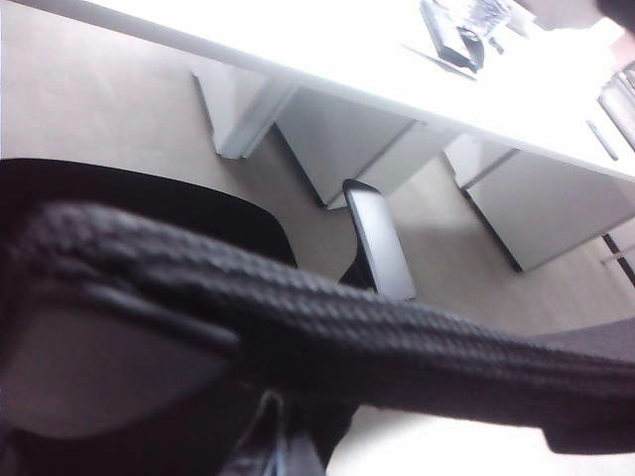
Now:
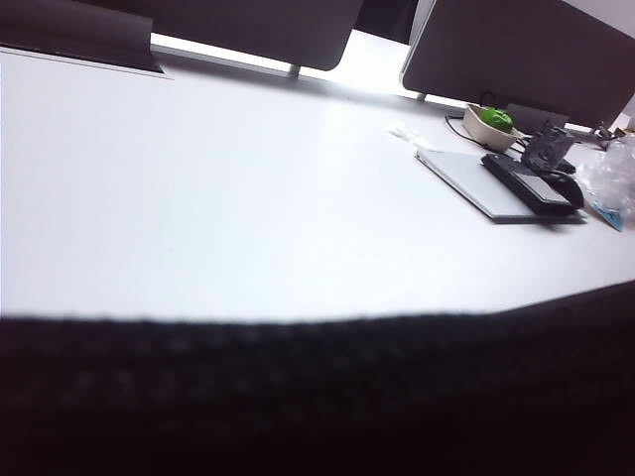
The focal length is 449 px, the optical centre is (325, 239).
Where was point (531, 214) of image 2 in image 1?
[433, 55]
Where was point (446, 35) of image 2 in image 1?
out of view
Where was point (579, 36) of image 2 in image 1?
out of view
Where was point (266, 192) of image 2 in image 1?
out of view
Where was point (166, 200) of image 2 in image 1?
out of view
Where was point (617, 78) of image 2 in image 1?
out of view
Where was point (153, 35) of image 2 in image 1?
out of view
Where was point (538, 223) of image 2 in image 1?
[436, 65]
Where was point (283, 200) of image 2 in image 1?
out of view
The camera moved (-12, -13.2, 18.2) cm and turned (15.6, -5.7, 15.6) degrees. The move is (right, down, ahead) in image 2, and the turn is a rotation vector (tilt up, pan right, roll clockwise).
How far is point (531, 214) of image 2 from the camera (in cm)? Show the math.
Same point in image 1: (433, 55)
Lens distortion: small
Corrected for the turn = (433, 55) rotated by (-15.6, 5.7, -15.6) degrees = (436, 156)
Parallax in x = 436 − 531 = -95 px
Pixels from centre = 436 − 325 = 111 px
Depth = (focal length × move right − pixels from centre × move ahead) / parallax = (449 × (-12) − 111 × 18.2) / (-95) = (-5388 − 2020.2) / (-95) = -7408.2 / (-95) = 78.0 cm
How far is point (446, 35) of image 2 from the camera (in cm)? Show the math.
Same point in image 1: out of view, so can't triangulate
Depth ≈ 115.2 cm
